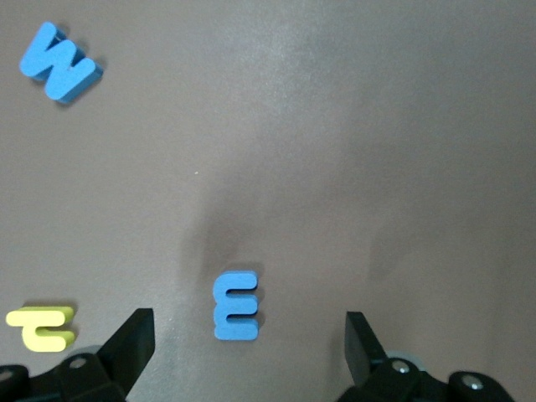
### If this photo were turned upside down, would the small blue lowercase E-like letter at pixel (235, 306) show up to the right or left of the yellow hooked lowercase letter at pixel (43, 327)?
left

### If the yellow hooked lowercase letter at pixel (43, 327) and the small blue lowercase E-like letter at pixel (235, 306) got mixed up and traded places, where would the small blue lowercase E-like letter at pixel (235, 306) sit relative to the yellow hooked lowercase letter at pixel (43, 327) afterward, right or left?
left

